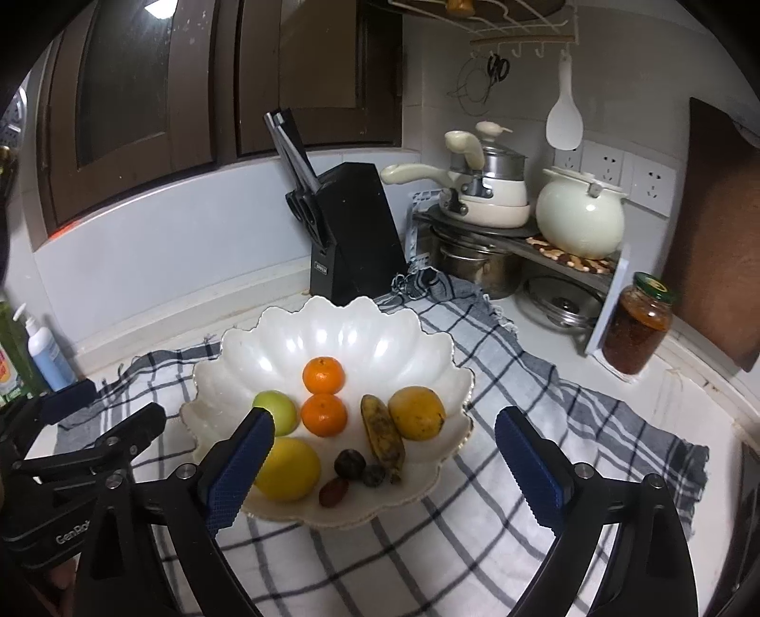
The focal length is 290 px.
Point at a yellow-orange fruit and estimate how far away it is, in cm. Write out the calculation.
Pixel: (417, 411)
Edge pixels: (395, 425), (441, 400)
Size in the image = √((441 - 395)² + (425 - 400)²) = 52 px
True size ≈ 4.8 cm
Depth = focal length × true size / size in the image = 290 × 4.8 / 52 = 26.8 cm
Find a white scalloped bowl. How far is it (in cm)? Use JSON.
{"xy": [333, 328], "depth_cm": 37.4}
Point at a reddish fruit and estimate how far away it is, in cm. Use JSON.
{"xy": [333, 491], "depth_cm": 21.2}
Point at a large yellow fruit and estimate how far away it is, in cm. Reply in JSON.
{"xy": [287, 468], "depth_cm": 19.8}
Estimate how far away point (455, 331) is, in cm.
43.6
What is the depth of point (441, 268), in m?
0.525
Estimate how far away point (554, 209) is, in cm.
37.3
